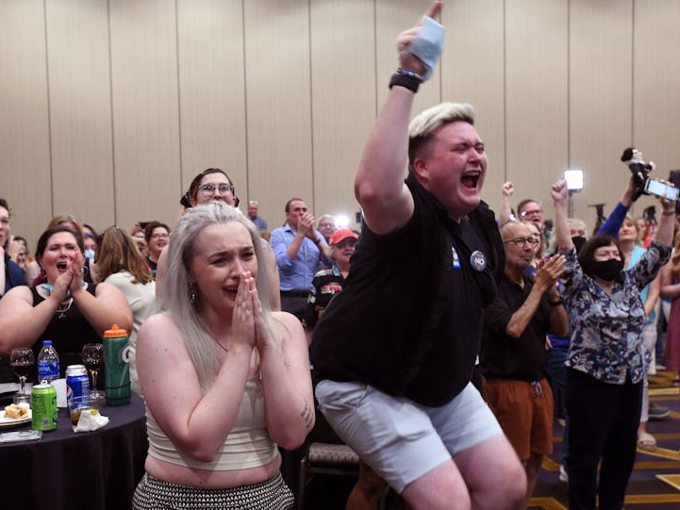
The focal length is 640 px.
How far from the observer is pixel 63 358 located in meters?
2.55

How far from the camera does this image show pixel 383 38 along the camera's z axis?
9.25 metres

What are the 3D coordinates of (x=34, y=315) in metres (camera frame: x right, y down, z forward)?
(-1.19, 0.24, 2.50)

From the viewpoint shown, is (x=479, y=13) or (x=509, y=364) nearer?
(x=509, y=364)

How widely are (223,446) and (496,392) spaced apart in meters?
1.53

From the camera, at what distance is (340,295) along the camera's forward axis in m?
1.63

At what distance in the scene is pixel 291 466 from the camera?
2784 millimetres

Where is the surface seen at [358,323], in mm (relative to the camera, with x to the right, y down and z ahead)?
(46, 168, 1561)

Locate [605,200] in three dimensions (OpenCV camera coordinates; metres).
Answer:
(3.83, -0.79, 9.29)

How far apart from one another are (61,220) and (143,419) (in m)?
2.49

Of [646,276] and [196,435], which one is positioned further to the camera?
[646,276]

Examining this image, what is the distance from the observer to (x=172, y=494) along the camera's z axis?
4.87ft

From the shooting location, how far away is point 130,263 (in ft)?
11.3

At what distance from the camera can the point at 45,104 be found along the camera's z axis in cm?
882

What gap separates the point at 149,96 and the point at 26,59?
1688 millimetres

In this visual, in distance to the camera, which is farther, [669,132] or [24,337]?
[669,132]

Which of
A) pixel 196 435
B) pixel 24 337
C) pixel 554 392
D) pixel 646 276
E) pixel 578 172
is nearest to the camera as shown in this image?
pixel 196 435

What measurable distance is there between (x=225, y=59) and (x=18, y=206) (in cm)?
350

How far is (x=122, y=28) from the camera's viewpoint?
889 cm

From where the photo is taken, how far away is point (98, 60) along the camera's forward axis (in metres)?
8.88

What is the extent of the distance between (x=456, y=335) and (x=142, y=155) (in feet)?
26.9

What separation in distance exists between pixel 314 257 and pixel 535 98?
17.6 ft

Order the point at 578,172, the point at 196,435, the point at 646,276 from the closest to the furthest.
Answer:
the point at 196,435 < the point at 646,276 < the point at 578,172
